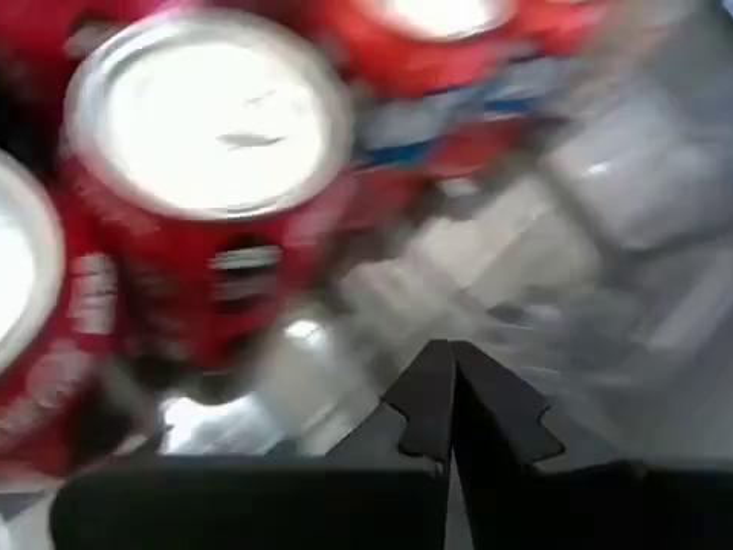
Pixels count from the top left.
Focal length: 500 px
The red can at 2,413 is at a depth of 8 centimeters.
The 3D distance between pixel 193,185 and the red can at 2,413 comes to 5 centimeters.
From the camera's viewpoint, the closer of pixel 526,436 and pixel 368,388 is pixel 526,436.
